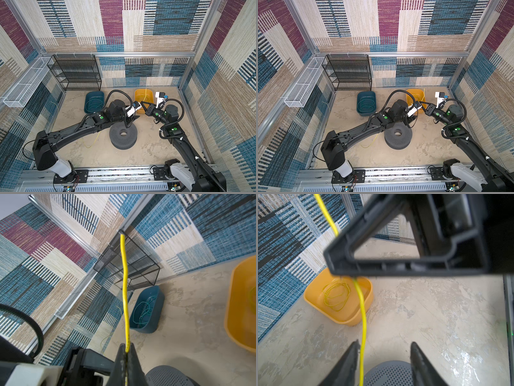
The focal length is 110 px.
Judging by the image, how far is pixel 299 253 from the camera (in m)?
0.451

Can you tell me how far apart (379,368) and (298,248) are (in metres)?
0.521

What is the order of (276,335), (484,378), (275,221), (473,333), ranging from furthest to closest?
(276,335) → (275,221) → (473,333) → (484,378)

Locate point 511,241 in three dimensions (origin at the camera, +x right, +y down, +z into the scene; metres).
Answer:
(0.046, -0.016, 0.039)

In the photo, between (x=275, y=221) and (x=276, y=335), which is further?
(x=276, y=335)

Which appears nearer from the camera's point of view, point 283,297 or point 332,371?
point 332,371

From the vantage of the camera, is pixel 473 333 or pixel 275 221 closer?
pixel 473 333

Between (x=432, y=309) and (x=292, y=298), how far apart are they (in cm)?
58.3

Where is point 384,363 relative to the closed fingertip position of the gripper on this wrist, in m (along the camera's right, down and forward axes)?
(-0.001, 0.105, 0.147)

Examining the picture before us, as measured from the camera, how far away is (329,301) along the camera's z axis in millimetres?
429

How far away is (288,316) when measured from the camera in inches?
16.64

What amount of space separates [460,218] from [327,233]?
0.632m

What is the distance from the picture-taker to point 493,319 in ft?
1.036

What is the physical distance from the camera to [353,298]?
16.51 inches

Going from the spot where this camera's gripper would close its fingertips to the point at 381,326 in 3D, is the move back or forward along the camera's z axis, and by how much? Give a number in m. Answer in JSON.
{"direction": "forward", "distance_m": 0.257}

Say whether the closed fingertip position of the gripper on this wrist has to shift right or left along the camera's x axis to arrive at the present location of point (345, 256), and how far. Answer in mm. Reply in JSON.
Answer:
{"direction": "left", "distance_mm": 20}

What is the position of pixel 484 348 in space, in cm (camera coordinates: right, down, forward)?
(25.4, 14.1, 28.7)

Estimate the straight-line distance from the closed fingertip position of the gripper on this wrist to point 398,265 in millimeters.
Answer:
72

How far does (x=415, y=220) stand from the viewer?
0.069 m

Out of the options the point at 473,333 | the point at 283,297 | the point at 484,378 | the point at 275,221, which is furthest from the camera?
the point at 283,297

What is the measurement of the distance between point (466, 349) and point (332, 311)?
0.435 m

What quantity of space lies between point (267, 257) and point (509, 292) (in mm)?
818

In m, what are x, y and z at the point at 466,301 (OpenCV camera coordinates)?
(0.258, 0.035, 0.352)

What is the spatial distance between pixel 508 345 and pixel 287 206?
0.793 m

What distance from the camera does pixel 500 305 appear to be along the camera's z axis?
1.090 feet

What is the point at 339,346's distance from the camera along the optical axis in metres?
0.340

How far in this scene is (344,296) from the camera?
0.430 meters
